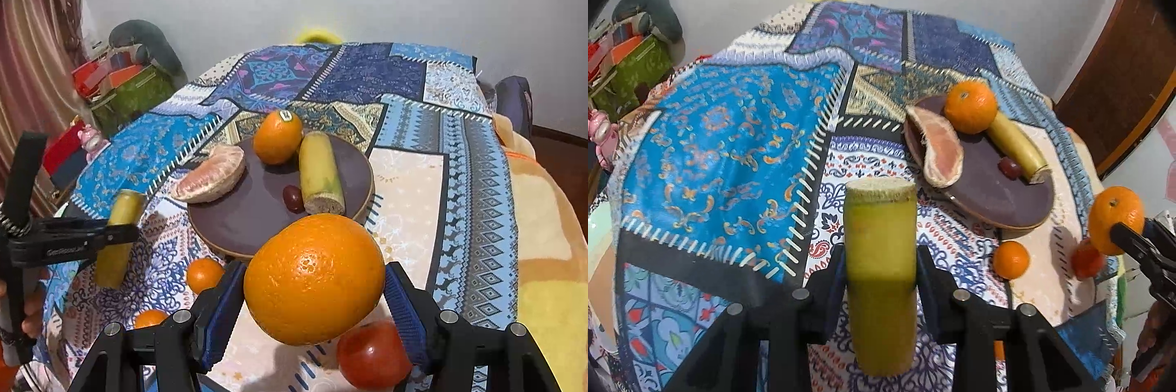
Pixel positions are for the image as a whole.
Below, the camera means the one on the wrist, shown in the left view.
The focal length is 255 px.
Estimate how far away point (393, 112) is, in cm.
35.2
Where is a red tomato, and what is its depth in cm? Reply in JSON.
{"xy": [372, 356], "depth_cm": 12.3}
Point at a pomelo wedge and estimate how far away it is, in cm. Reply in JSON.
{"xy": [210, 179], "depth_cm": 24.8}
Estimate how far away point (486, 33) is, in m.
0.837
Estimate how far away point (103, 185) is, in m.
0.310
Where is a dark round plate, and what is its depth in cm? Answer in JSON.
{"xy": [247, 219], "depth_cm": 24.1}
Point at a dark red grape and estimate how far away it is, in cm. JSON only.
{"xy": [293, 197], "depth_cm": 23.7}
